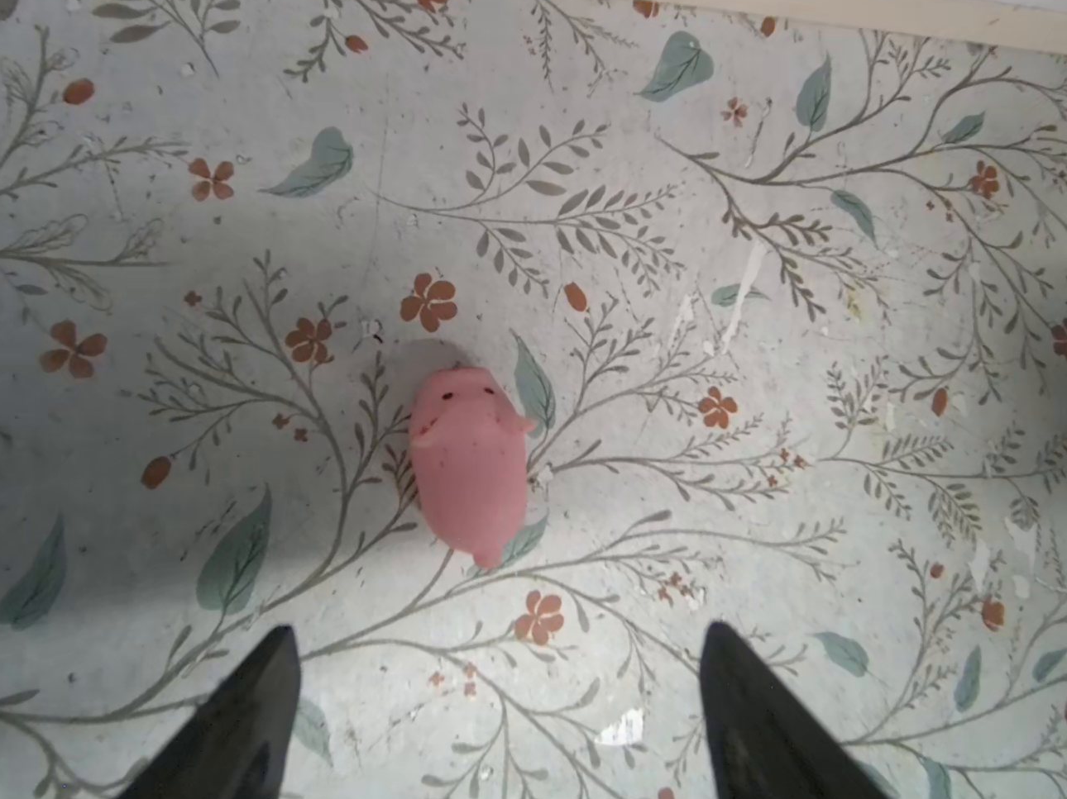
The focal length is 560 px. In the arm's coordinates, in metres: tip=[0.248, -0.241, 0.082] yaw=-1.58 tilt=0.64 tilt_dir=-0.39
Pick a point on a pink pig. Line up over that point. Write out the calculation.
Pink pig: at (470, 469)
Going straight down, the gripper lands at: (428, 555)
Error right in the picture ≈ 0.007 m
Error up in the picture ≈ 0.025 m
Picture right, in the arm's axes = (cos(yaw), sin(yaw)) = (cos(-1.58), sin(-1.58)) = (-0.009, -1.000)
Picture up, in the arm's axes = (-sin(yaw), cos(yaw)) = (1.000, -0.009)
Move = error right × picture right + error up × picture up = 0.007 × (-0.009, -1.000) + 0.025 × (1.000, -0.009) = (0.025, -0.007) m
New position = tip + move = (0.248, -0.241) + (0.025, -0.007) = (0.273, -0.248) m
Distance to move = √(0.025² + (-0.007)²) = 0.026 m
Lined up before the move (within 0.02 m)? 0.026 ≥ 0.02, so no
